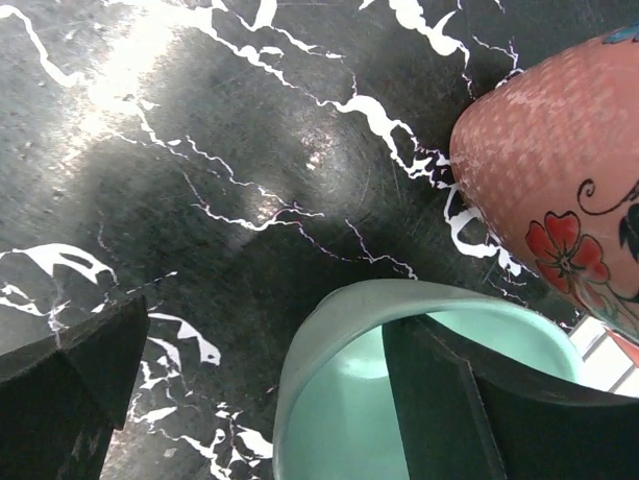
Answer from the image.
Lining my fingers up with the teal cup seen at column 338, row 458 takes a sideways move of 2.6 centimeters to the right.
